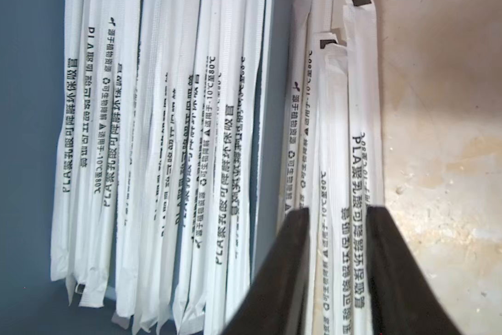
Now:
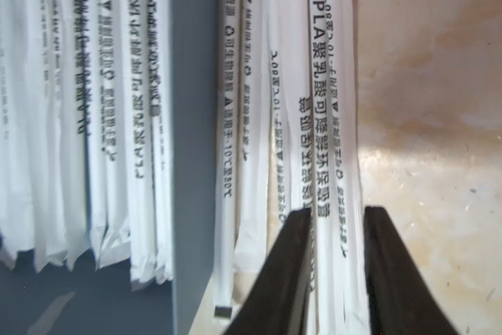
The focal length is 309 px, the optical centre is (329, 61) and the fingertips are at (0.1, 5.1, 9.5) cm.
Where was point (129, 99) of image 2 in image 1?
[216, 201]
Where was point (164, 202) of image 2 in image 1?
[234, 285]
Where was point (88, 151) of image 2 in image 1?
[181, 239]
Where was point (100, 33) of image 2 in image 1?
[200, 151]
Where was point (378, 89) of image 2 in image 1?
[401, 203]
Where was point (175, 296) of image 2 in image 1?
out of view
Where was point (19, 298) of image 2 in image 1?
out of view
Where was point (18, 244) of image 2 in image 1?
[122, 311]
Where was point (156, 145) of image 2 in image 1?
[232, 237]
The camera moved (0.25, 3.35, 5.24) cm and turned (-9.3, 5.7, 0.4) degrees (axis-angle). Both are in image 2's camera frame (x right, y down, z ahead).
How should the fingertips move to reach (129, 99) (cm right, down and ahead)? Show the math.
Match in image 1: (216, 201)
Lens distortion: small
With the camera's turn undone = (216, 201) rotated by (9.3, -5.7, -0.4) degrees = (188, 149)
Disparity in x = 188 − 129 = 59 px
Pixels from centre = 188 − 329 = -141 px
Depth = (focal length × move right − pixels from centre × move ahead) / disparity = (309 × 0.25 − (-141) × 5.24) / 59 = (77.25 − (-738.84)) / 59 = 816.09 / 59 = 13.8 cm
Right of the camera = (x − centre x) × depth / focal length = (129 − 329) × 13.8 / 309 = -8.9 cm
Down from the camera = (y − centre y) × depth / focal length = (99 − 61) × 13.8 / 309 = 1.7 cm
Offset = (right, down, depth) − fingertips = (-8.9, 1.7, 13.8) − (0.1, 5.1, 9.5) = (-9.0, -3.4, 4.3) cm
Between the fingers? no
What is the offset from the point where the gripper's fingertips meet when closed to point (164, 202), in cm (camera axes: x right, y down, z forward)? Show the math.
Match in image 1: (234, 285)
Lens distortion: small
With the camera's turn undone = (234, 285) rotated by (9.3, -5.7, -0.4) degrees = (212, 223)
Disparity in x = 212 − 164 = 48 px
Pixels from centre = 212 − 329 = -117 px
Depth = (focal length × move right − pixels from centre × move ahead) / disparity = (309 × 0.25 − (-117) × 5.24) / 48 = (77.25 − (-613.08)) / 48 = 690.33 / 48 = 14.4 cm
Right of the camera ≈ -7.7 cm
Down from the camera ≈ 6.2 cm
Offset = (right, down, depth) − fingertips = (-7.7, 6.2, 14.4) − (0.1, 5.1, 9.5) = (-7.8, 1.1, 4.9) cm
Between the fingers? no
